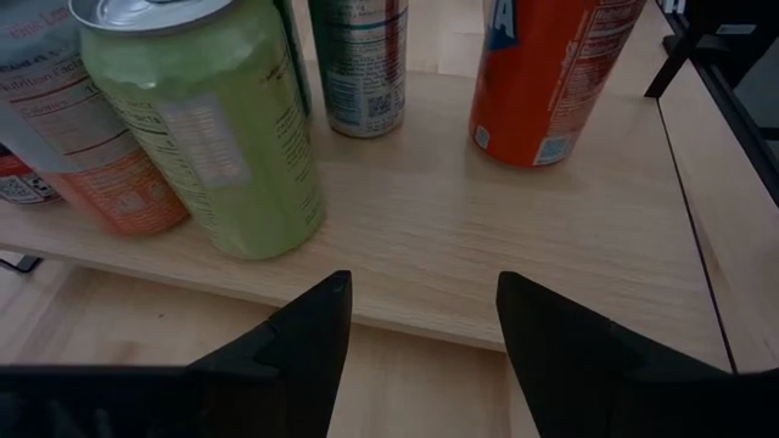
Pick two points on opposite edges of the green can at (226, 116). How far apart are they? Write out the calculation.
Physical span ≈ 6.1 cm
Edge pixels: (136, 135), (300, 102)
Span in the image = √((300 - 136)² + (135 - 102)²) = 167 px
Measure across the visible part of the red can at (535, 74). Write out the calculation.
Physical span ≈ 6.5 cm
Edge pixels: (480, 64), (602, 87)
Span in the image = √((602 - 480)² + (87 - 64)²) = 124 px
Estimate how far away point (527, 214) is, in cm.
22.2
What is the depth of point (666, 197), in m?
0.23
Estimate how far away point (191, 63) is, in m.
0.12
